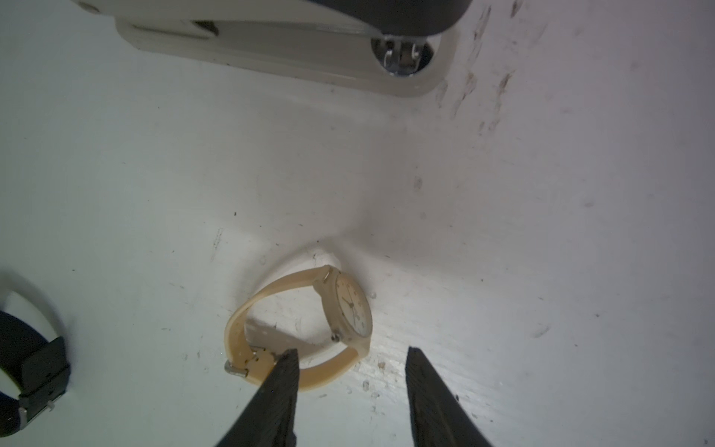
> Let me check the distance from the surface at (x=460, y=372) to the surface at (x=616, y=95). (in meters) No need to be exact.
Roughly 0.14 meters in a straight line.
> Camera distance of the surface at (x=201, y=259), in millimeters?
It's about 137 millimeters away.
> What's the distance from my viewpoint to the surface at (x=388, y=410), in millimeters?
140 millimeters, roughly.
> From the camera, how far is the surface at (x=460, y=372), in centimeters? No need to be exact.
Its depth is about 13 centimeters.
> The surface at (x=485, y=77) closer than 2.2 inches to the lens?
Nope.
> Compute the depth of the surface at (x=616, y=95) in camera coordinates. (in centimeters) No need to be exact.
About 11 centimeters from the camera.
